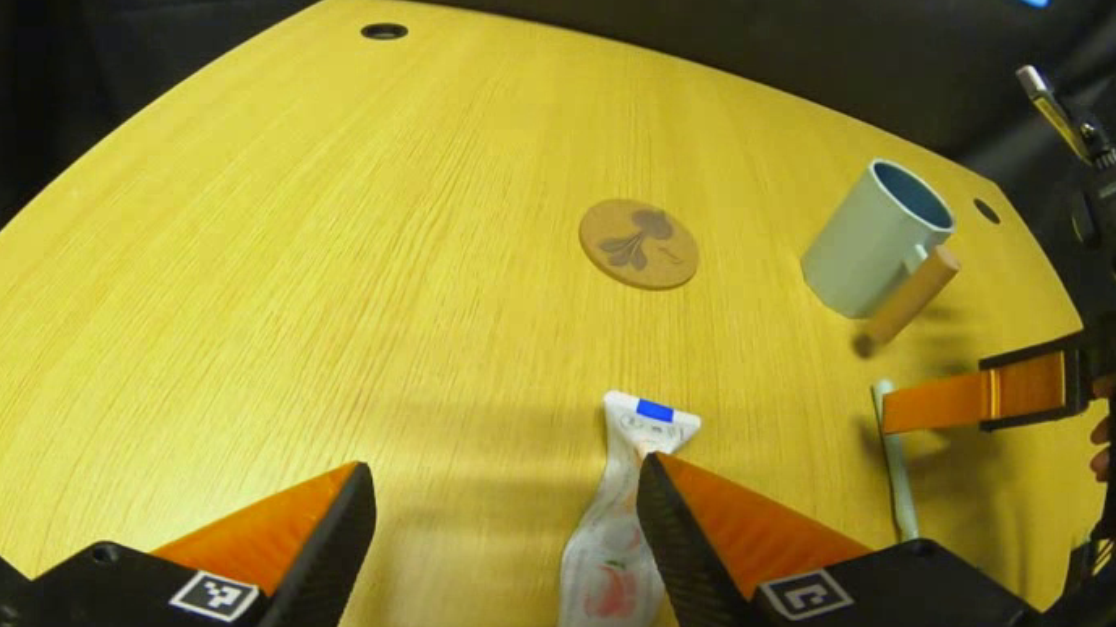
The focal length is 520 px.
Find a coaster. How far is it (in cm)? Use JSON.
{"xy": [635, 240], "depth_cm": 33.3}
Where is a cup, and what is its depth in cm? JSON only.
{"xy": [894, 219], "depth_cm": 25.0}
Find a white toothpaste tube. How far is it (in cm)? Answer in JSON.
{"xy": [608, 559], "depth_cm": 17.4}
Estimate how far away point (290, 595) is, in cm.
7.2
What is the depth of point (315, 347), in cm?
24.3
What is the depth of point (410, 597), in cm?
16.4
